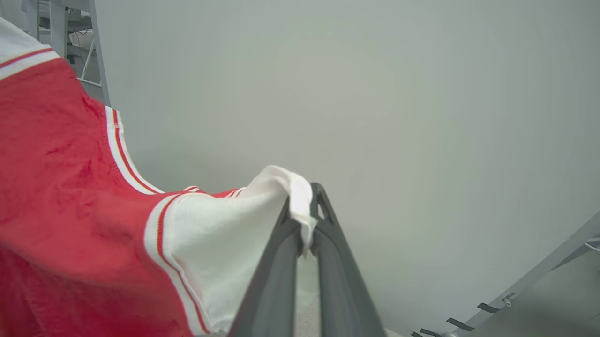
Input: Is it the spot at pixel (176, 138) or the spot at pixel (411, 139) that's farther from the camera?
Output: the spot at pixel (176, 138)
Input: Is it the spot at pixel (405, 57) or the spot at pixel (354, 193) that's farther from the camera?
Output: the spot at pixel (354, 193)
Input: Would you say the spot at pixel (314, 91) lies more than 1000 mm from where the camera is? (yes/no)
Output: no
